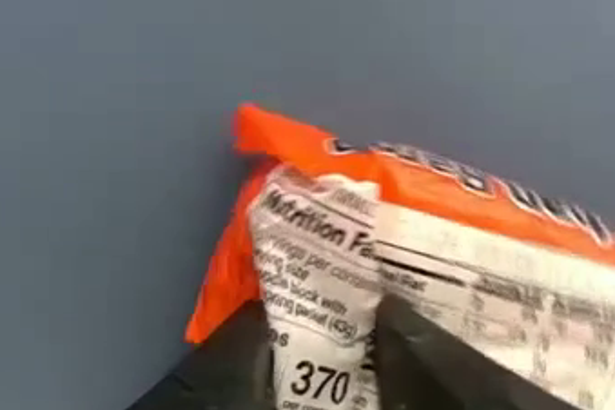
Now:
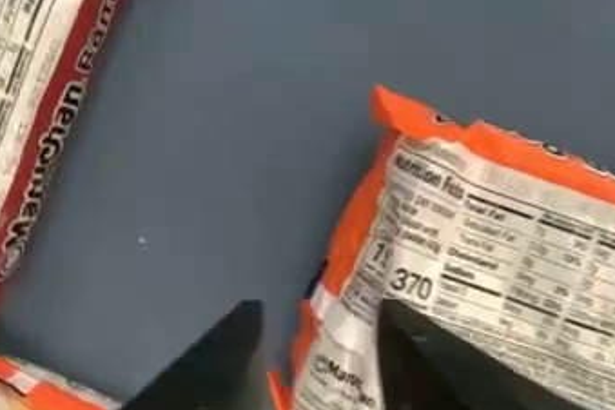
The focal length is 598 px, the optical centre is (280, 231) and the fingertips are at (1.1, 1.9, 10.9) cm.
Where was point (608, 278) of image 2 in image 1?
[571, 360]
